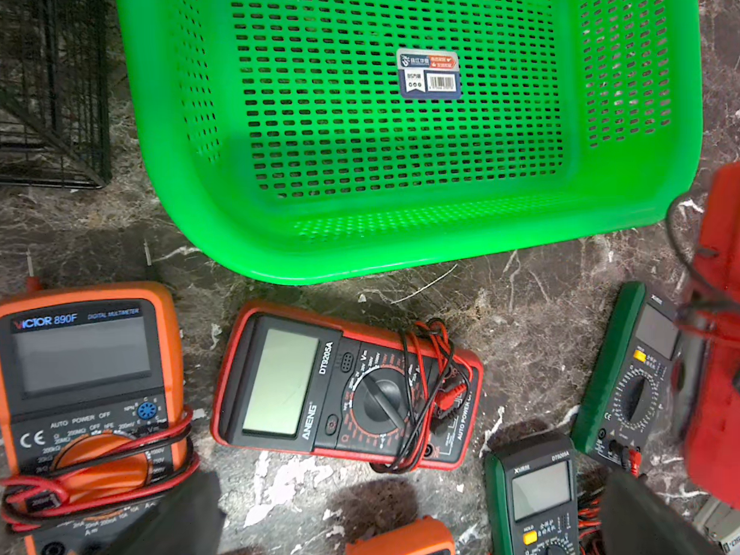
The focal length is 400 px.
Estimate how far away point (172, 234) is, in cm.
25.8
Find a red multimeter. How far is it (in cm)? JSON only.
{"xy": [313, 391], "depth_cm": 26.6}
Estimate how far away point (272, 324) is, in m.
0.253
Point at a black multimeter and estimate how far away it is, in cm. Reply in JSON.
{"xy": [530, 471], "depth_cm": 35.0}
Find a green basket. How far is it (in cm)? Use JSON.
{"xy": [318, 178], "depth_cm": 28.5}
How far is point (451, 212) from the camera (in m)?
0.290
